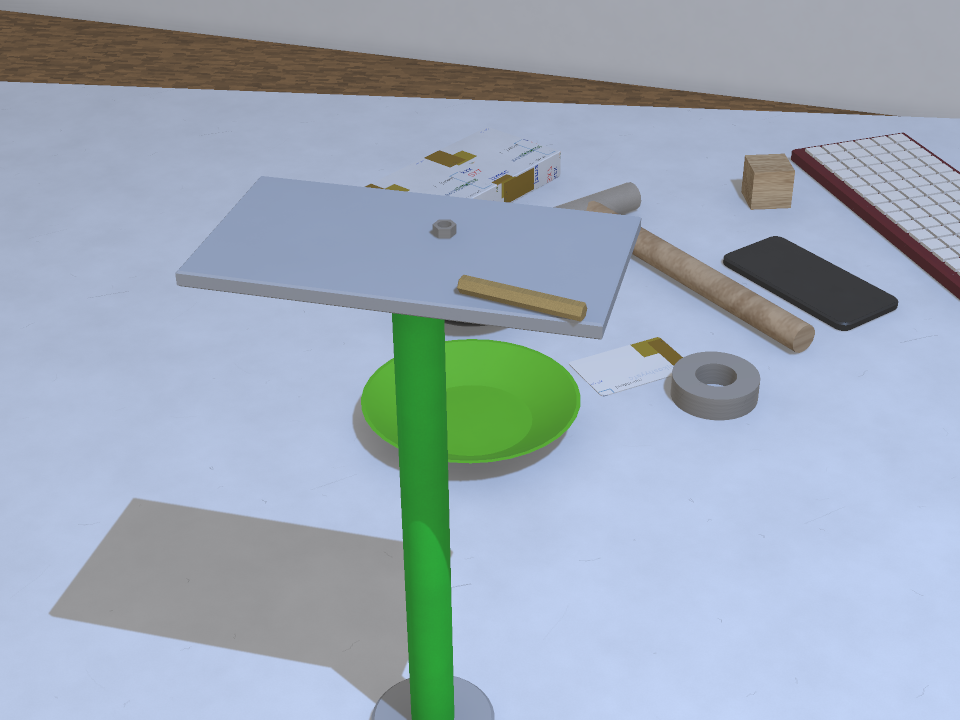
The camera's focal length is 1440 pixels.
When the cube at pixel column 768, row 181 and the spot at column 746, row 499 are compared by distance to the camera, the closer is the spot at column 746, row 499.
When the hammer at pixel column 700, row 273 and the spot at column 80, row 121 are compared by distance to the camera, the closer is the hammer at pixel column 700, row 273.
When the spot at column 512, row 198 and the plate at pixel column 487, row 400 are compared by distance to the camera, the closer is the plate at pixel column 487, row 400.
When the spot at column 344, row 135 and the spot at column 947, row 288 are compared by distance to the camera, the closer is the spot at column 947, row 288.
The camera depth at the spot at column 820, row 286 is 1.2m.
Along the camera's viewing axis, the spot at column 528, row 413 is 1.1m out.
Measured point to point, the cube at pixel column 768, row 181 and the hammer at pixel column 700, row 273 are 0.2m apart.
